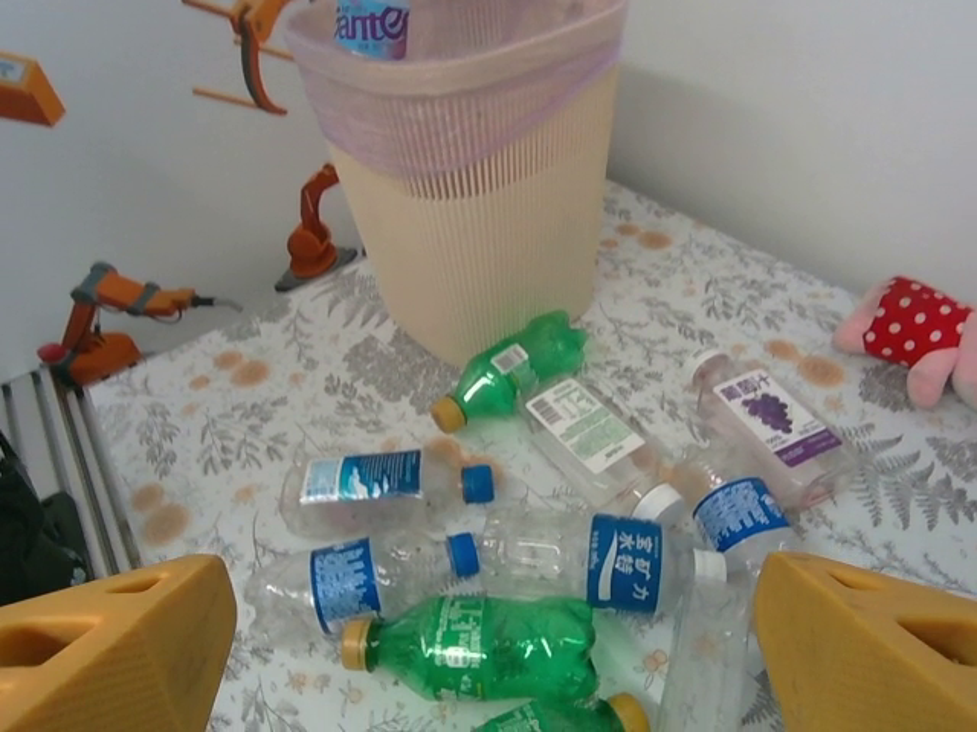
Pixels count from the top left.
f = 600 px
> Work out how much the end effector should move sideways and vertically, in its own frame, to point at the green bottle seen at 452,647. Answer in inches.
Move 0.9 in to the left and 9.3 in down.
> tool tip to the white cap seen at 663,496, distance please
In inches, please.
Roughly 14.6 in.
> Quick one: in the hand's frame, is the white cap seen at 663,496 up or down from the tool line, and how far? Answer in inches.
The gripper's vertical error to the white cap seen at 663,496, expressed in its own frame, is 8.2 in down.
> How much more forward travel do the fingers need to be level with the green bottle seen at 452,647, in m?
Around 0.176 m forward.
